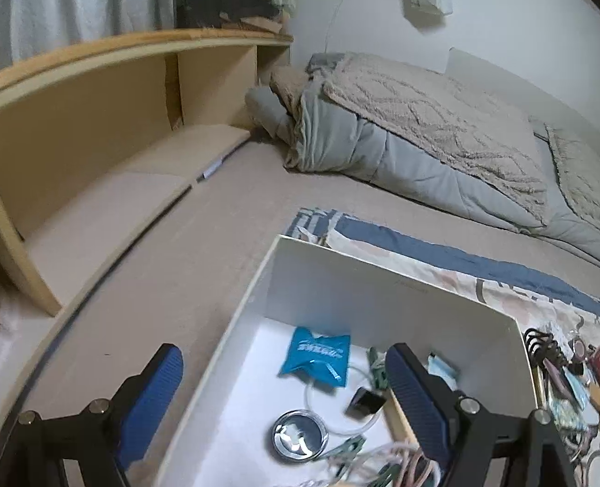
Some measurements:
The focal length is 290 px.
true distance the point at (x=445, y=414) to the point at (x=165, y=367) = 9.3 centimetres
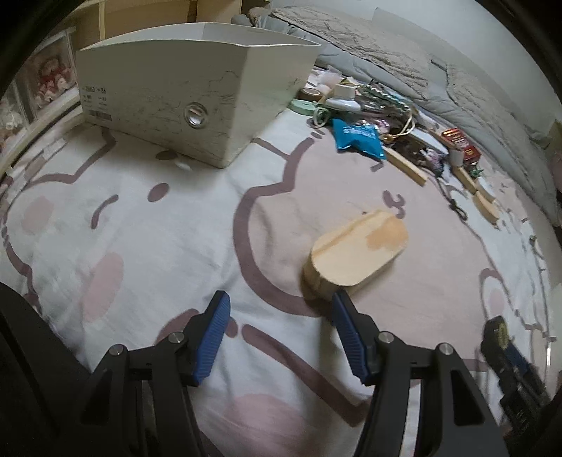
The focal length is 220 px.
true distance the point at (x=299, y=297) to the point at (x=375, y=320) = 5.4 centimetres
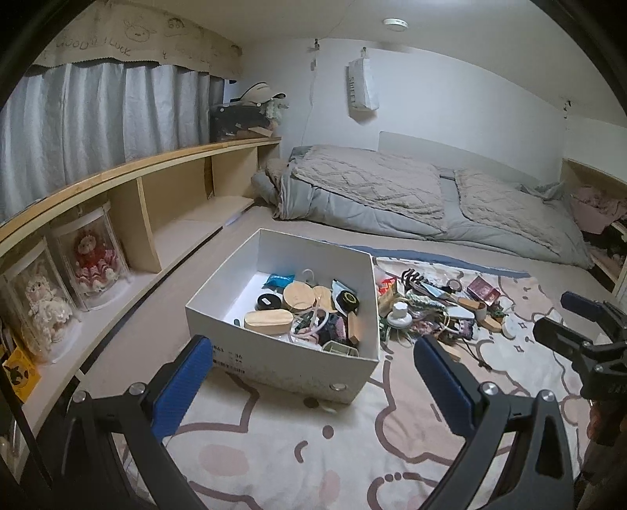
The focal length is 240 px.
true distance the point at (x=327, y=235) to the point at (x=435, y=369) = 80.5 centimetres
